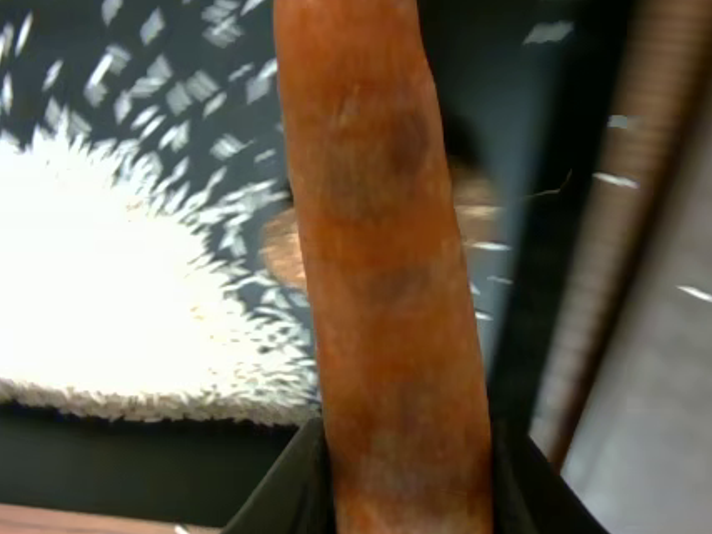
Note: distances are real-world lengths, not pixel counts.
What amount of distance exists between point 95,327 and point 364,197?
0.145 meters

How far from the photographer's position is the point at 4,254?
0.186 m

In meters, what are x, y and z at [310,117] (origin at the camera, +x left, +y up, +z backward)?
(0.007, 0.023, -0.084)

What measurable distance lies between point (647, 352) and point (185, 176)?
15.9cm

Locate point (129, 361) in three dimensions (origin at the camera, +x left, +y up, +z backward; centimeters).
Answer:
(7.7, -3.2, -19.6)

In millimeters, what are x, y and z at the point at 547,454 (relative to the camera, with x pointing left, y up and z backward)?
(-70, -69, -192)

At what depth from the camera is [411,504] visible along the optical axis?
3.14 inches

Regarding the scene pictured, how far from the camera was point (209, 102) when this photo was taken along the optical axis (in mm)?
159

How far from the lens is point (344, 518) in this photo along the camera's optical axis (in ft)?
0.274

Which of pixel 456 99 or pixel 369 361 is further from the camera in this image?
pixel 456 99

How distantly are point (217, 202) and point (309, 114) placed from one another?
9.2cm

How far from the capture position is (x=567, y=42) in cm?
14.2

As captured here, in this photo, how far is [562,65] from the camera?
14.4 cm

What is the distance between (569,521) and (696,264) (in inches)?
5.31

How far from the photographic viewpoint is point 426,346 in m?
0.081

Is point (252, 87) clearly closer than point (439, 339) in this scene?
No

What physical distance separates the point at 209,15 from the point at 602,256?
5.28 inches

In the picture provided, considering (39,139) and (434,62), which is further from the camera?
(39,139)

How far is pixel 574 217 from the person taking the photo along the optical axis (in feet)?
0.523

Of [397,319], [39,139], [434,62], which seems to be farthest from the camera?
[39,139]

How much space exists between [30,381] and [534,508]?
0.195m

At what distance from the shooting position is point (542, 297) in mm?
170

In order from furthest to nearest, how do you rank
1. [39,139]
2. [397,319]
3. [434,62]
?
[39,139], [434,62], [397,319]
